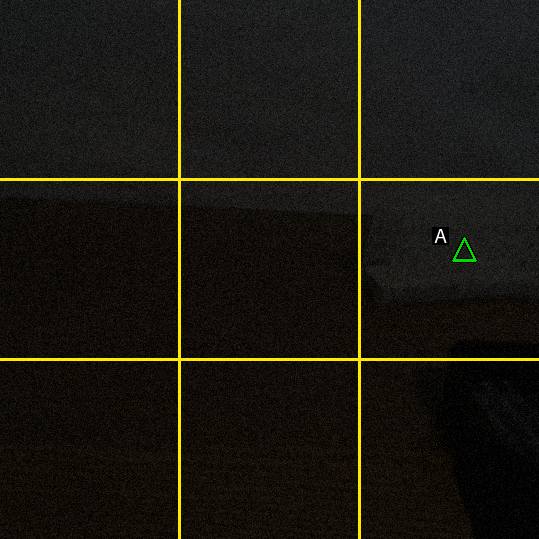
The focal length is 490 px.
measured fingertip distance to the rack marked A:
42 centimetres
